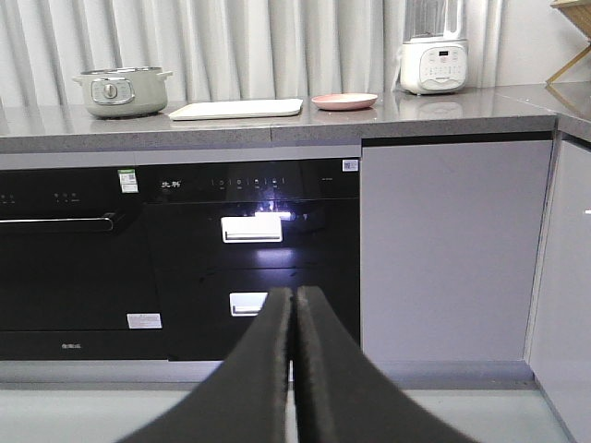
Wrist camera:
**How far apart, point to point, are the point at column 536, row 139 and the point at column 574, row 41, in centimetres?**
A straight line from the point at column 536, row 139 to the point at column 574, row 41 would be 75.5 centimetres long.

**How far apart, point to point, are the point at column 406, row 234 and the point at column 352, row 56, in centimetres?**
A straight line from the point at column 406, row 234 to the point at column 352, row 56 would be 79.1 centimetres long.

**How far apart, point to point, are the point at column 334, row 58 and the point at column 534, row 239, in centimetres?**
A straight line from the point at column 334, row 58 to the point at column 534, row 239 would be 91.0 centimetres long.

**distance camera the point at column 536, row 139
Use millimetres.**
In this image, the depth of the point at column 536, row 139 is roughly 1116 millimetres.

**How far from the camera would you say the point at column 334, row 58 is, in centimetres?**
The range from the camera to the point at column 334, row 58 is 165.9 centimetres.

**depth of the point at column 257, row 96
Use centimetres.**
The camera is separated from the point at column 257, row 96 by 174.4 centimetres.

